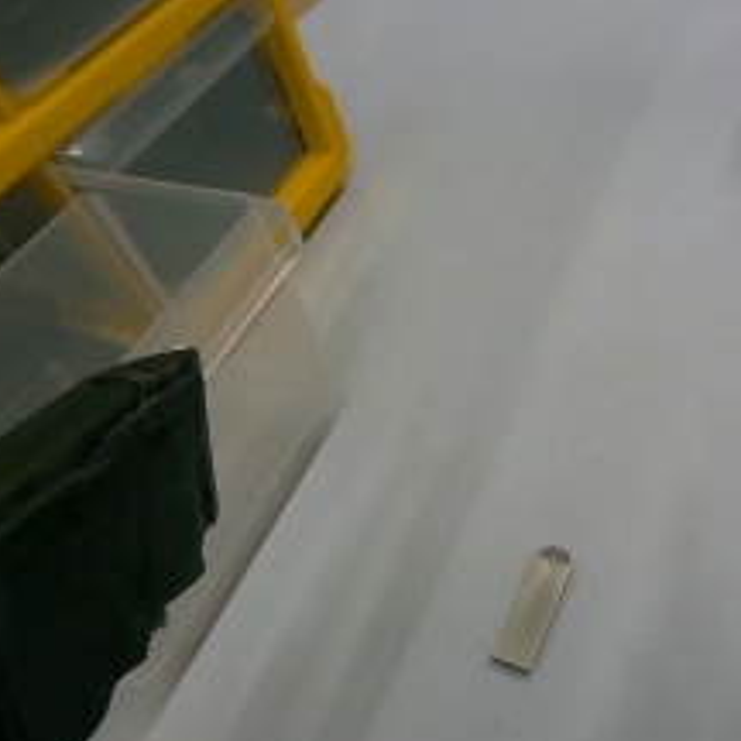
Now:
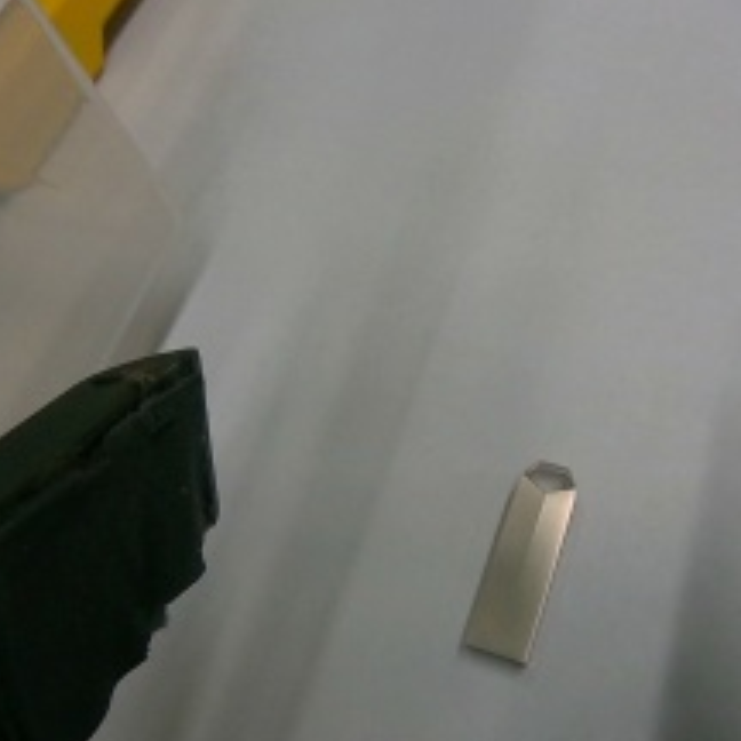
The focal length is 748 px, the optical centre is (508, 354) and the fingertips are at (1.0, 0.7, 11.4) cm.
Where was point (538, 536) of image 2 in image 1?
[544, 592]
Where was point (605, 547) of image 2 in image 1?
[588, 603]
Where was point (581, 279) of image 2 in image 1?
[591, 426]
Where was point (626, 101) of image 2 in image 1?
[635, 307]
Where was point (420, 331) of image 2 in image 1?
[480, 460]
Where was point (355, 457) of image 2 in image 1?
[429, 541]
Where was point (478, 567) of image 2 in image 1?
[503, 611]
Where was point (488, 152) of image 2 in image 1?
[537, 340]
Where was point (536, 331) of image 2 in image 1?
[557, 460]
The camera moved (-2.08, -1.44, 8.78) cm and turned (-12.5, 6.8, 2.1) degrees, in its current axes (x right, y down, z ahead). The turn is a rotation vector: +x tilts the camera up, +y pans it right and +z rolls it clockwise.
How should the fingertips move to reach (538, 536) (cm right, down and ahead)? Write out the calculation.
Match in image 1: (544, 592)
Lens distortion: small
Corrected for the turn = (544, 592) rotated by (12.5, -6.8, -2.1) degrees = (461, 422)
Shift in y = 422 - 536 = -114 px
Pixels from centre = 422 - 354 = 68 px
Depth = (focal length * move down - pixels from centre * move ahead) / shift = (748 * (-1.44) - 68 * 8.78) / (-114) = (-1077.12 - 597.04) / (-114) = -1674.16 / (-114) = 14.7 cm
Right of the camera = (x - centre x) * depth / focal length = (538 - 508) * 14.7 / 748 = 0.6 cm
Down from the camera = (y - centre y) * depth / focal length = (536 - 354) * 14.7 / 748 = 3.6 cm
Offset = (right, down, depth) - fingertips = (0.6, 3.6, 14.7) - (1.0, 0.7, 11.4) = (-0.4, 2.9, 3.3) cm
Between the fingers? no
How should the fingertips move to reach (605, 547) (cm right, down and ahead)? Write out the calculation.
Match in image 1: (588, 603)
Lens distortion: small
Corrected for the turn = (588, 603) rotated by (12.5, -6.8, -2.1) degrees = (503, 429)
Shift in y = 429 - 547 = -118 px
Pixels from centre = 429 - 354 = 75 px
Depth = (focal length * move down - pixels from centre * move ahead) / shift = (748 * (-1.44) - 75 * 8.78) / (-118) = (-1077.12 - 658.5) / (-118) = -1735.62 / (-118) = 14.7 cm
Right of the camera = (x - centre x) * depth / focal length = (605 - 508) * 14.7 / 748 = 1.9 cm
Down from the camera = (y - centre y) * depth / focal length = (547 - 354) * 14.7 / 748 = 3.8 cm
Offset = (right, down, depth) - fingertips = (1.9, 3.8, 14.7) - (1.0, 0.7, 11.4) = (0.9, 3.1, 3.3) cm
Between the fingers? no
